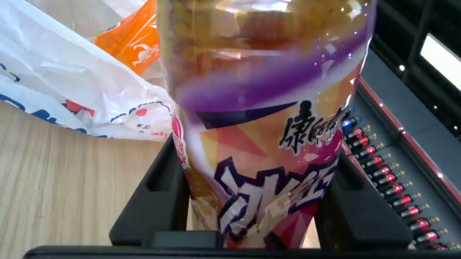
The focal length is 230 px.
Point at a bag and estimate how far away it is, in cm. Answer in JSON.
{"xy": [66, 82], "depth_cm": 18.2}
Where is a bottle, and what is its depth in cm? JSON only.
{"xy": [413, 211], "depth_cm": 146.7}
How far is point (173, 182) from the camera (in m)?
0.084
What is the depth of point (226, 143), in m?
0.067
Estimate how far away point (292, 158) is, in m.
0.069
